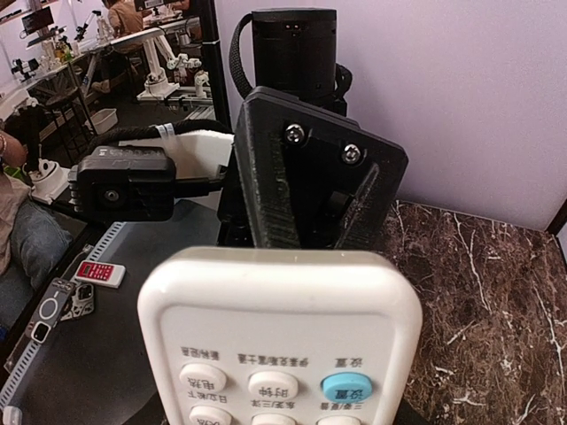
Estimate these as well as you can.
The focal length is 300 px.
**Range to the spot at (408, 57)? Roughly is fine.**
It's about 54 centimetres away.

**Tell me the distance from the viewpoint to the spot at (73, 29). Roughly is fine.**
Approximately 260 centimetres.

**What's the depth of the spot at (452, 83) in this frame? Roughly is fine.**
Maybe 54 centimetres.

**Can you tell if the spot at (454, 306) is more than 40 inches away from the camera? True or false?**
false

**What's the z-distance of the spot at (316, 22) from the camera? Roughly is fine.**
Approximately 15 centimetres.

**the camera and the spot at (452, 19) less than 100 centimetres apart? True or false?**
true

